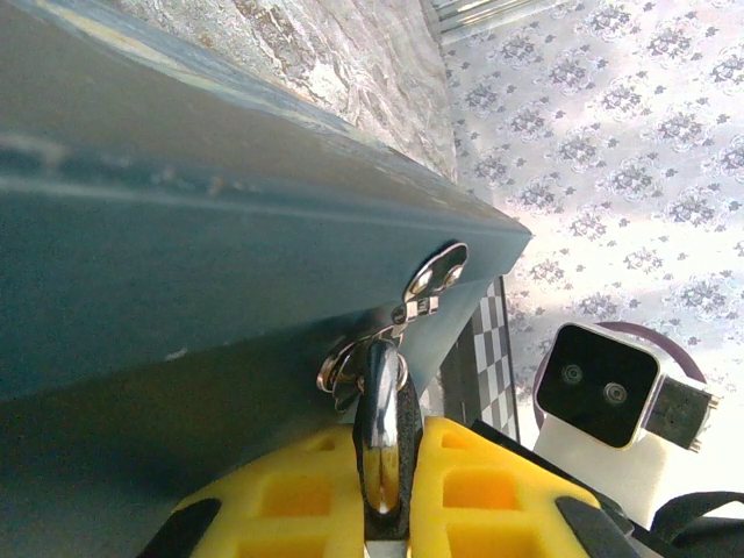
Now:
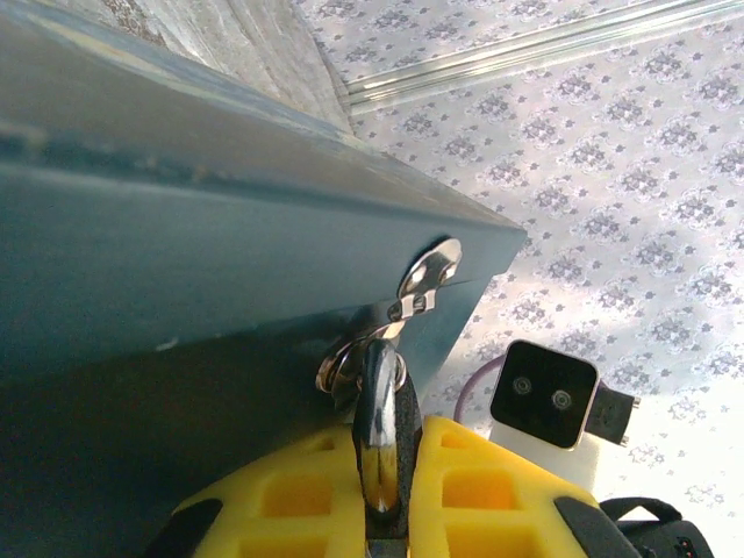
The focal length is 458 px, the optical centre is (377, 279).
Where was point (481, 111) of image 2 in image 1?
[595, 26]
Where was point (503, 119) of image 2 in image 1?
[623, 34]
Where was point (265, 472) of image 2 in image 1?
on the gripper
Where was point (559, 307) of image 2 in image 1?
[681, 256]
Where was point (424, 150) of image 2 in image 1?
[525, 79]
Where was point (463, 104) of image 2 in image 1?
[573, 19]
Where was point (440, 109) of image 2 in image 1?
[544, 29]
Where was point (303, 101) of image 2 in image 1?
[390, 30]
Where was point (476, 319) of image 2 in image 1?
[579, 268]
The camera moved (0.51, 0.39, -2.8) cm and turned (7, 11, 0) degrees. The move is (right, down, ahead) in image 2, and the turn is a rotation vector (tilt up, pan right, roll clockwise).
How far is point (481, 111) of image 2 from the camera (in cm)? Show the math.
Same point in image 1: (595, 26)
Lens distortion: small
Corrected for the turn = (595, 26) rotated by (-7, -11, 0) degrees = (486, 108)
Parallax in x = 486 - 481 = 5 px, too small to triangulate
Depth by eye ≈ 76.8 cm
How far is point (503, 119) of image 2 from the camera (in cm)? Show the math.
Same point in image 1: (623, 34)
Lens distortion: small
Corrected for the turn = (623, 34) rotated by (-7, -11, 0) degrees = (510, 117)
Parallax in x = 510 - 503 = 7 px, too small to triangulate
Depth by eye ≈ 75.8 cm
